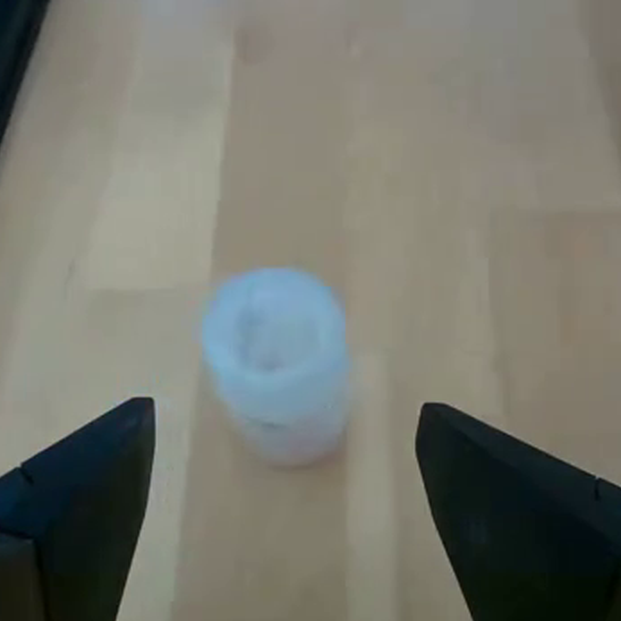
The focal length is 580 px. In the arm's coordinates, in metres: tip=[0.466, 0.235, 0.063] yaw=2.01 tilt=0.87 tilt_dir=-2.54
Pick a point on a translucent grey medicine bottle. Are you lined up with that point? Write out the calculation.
Translucent grey medicine bottle: at (274, 364)
Going straight down, the gripper lands at: (313, 503)
Offset right in the image ≈ -0.003 m
Offset up in the image ≈ 0.017 m
Image right, in the arm's axes = (cos(yaw), sin(yaw)) = (cos(2.01), sin(2.01)) = (-0.425, 0.905)
Image up, in the arm's axes = (-sin(yaw), cos(yaw)) = (-0.905, -0.425)
Move = offset right · image right + offset up · image up = -0.003 · (-0.425, 0.905) + 0.017 · (-0.905, -0.425) = (-0.014, -0.010) m
Target = tip + move = (0.466, 0.235) + (-0.014, -0.010) = (0.452, 0.225) m
Distance to move = √((-0.014)² + (-0.010)²) = 0.017 m
Lined up (within 0.02 m)? 0.017 < 0.02, so yes
